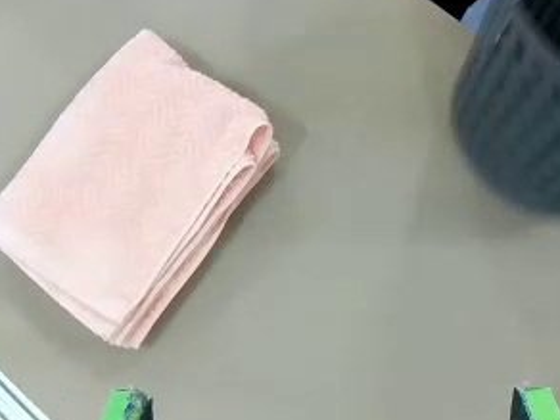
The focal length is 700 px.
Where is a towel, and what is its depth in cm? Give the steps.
Position in the image: (123, 198)
Opposite edges: (51, 294), (212, 79)
Size in pixels = √((212 - 51)² + (294 - 79)²) = 269 px
Physical size ≈ 25.3 cm
Distance from the camera = focal length × physical size / size in pixels = 700 × 25.3 / 269 = 65.8 cm
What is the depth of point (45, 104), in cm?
71.9
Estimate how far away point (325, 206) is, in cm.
69.2
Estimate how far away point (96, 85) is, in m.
0.662
